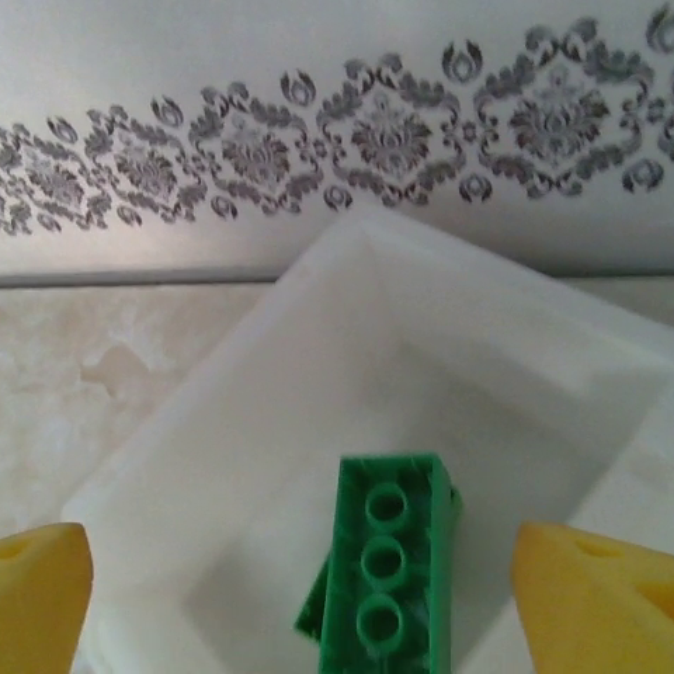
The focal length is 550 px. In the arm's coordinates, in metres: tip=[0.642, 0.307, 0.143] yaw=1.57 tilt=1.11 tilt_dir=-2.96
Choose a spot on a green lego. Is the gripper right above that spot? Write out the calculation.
Green lego: at (375, 610)
Where the gripper would land: (393, 620)
Gap right in the image ≈ -0.006 m
Gap up in the image ≈ 0.004 m
Image right, in the arm's axes = (cos(yaw), sin(yaw)) = (cos(1.57), sin(1.57)) = (0.001, 1.000)
Image up, in the arm's axes = (-sin(yaw), cos(yaw)) = (-1.000, 0.001)
Move = gap right · image right + gap up · image up = -0.006 · (0.001, 1.000) + 0.004 · (-1.000, 0.001) = (-0.004, -0.006) m
Goal = tip + move = (0.642, 0.307) + (-0.004, -0.006) = (0.638, 0.301) m
Length of the move = √((-0.004)² + (-0.006)²) = 0.007 m
Lined up (within 0.02 m)? 0.007 < 0.02, so yes
